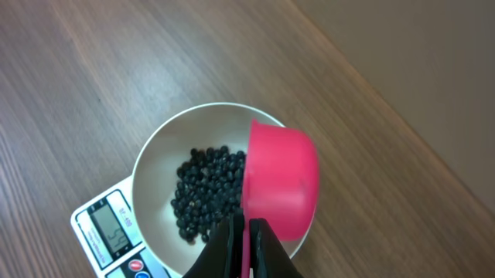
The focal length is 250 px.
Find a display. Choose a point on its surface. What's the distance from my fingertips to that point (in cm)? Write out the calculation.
Where the fingertips would meet: at (244, 230), depth ≈ 9.5 cm
Display: at (114, 236), depth ≈ 27.4 cm
Ahead = object depth - fingertip depth = 27.4 - 9.5 = 17.9 cm
Right of the fingertips ≈ -14.4 cm
Down from the fingertips ≈ 7.4 cm
Total distance = √(ahead² + right² + down²) = √(17.9² + (-14.4)² + 7.4²) = 24.1 cm
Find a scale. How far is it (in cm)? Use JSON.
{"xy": [121, 258], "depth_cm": 26.8}
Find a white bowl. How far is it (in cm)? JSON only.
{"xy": [212, 124], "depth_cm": 27.9}
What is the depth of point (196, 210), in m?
0.267
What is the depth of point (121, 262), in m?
0.267
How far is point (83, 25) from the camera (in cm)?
39.1
